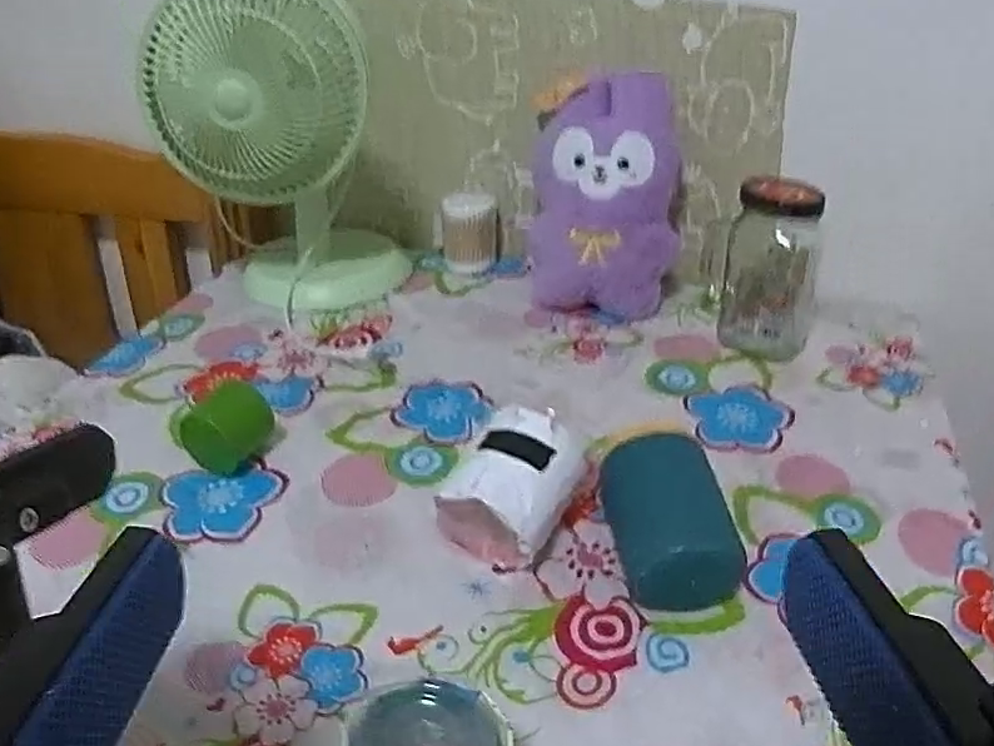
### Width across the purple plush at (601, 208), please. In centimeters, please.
13.2 cm

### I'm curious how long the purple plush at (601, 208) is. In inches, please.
9.1 in

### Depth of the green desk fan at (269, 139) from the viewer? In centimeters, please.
61.7 cm

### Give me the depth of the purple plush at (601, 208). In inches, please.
26.4 in

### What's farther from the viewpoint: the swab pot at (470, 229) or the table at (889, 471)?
the swab pot

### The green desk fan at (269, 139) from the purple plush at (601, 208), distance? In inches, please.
11.5 in

